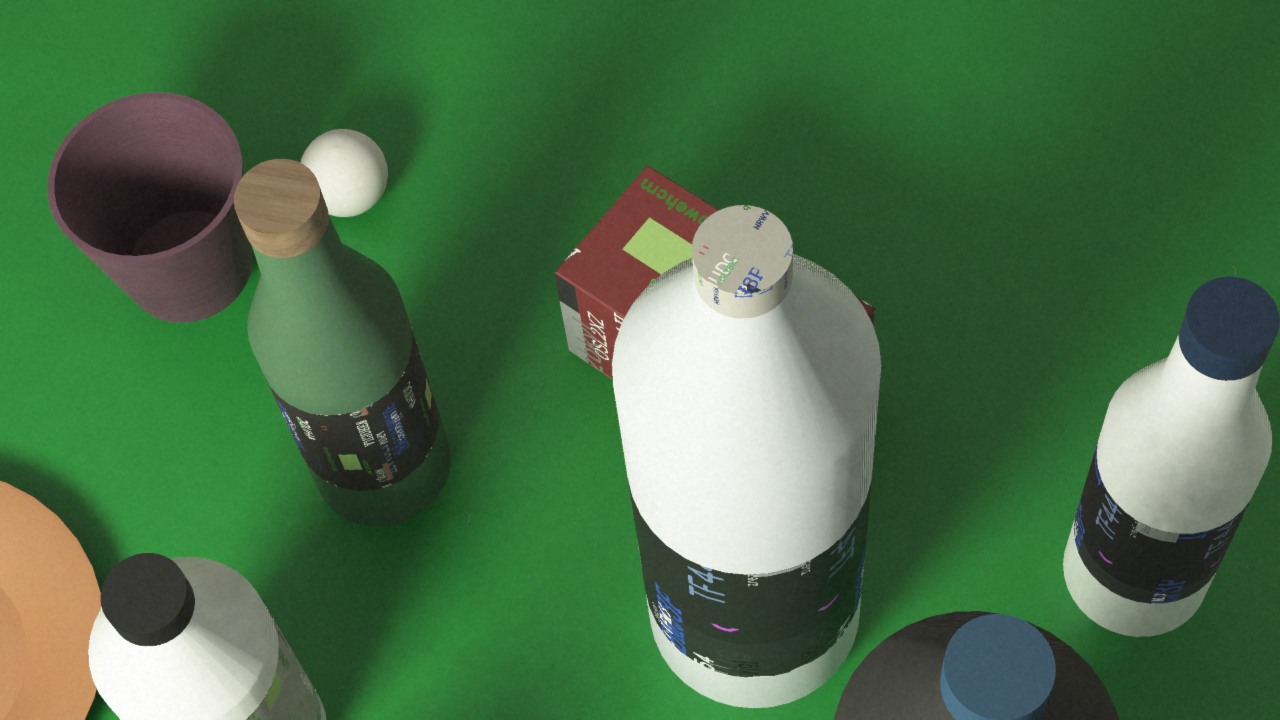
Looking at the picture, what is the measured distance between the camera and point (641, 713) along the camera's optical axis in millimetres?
942

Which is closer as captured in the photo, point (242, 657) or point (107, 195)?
point (242, 657)

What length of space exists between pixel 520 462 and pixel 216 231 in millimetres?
163

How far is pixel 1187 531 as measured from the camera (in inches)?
33.03

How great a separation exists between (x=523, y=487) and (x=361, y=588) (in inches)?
3.20

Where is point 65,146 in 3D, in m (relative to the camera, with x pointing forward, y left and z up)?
(0.983, 0.246, 0.091)

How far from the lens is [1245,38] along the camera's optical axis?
1.068 metres

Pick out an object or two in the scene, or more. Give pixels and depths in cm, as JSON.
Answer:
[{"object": "bottle", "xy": [193, 646], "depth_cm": 81.0}, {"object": "cup", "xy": [156, 203], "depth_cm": 104.4}]

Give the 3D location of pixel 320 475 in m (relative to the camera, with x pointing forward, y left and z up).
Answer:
(0.949, 0.132, -0.048)

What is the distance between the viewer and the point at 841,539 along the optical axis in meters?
0.807

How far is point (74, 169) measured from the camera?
0.992m

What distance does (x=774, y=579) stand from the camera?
0.807 meters

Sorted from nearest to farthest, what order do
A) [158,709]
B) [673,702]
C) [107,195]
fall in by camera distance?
1. [158,709]
2. [673,702]
3. [107,195]

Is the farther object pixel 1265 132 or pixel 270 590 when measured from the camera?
pixel 1265 132

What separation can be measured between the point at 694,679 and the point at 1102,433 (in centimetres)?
20.1

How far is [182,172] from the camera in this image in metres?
1.031

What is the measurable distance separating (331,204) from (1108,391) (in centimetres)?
35.3

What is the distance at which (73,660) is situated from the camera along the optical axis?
0.951 metres
